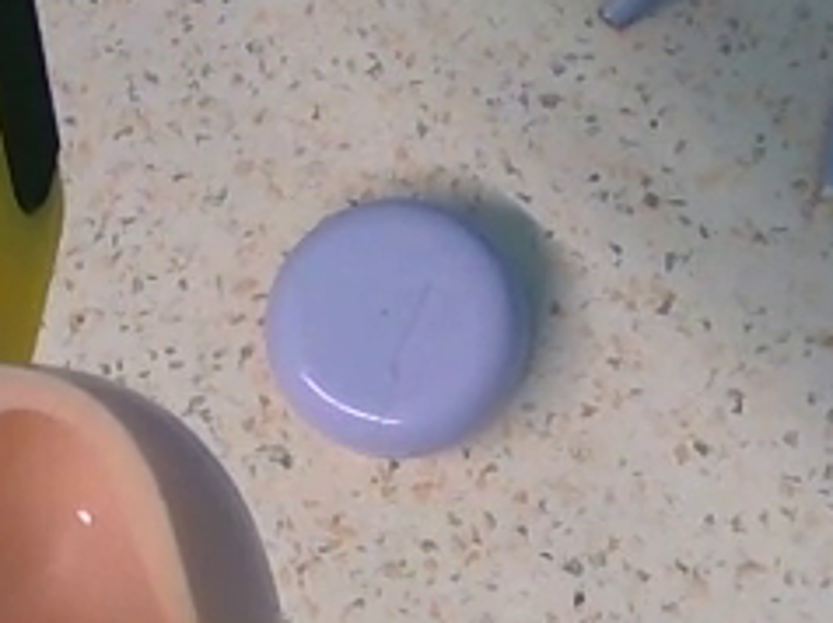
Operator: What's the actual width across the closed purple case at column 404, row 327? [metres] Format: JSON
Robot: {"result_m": 0.048}
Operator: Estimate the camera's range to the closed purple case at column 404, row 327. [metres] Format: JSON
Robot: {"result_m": 0.250}
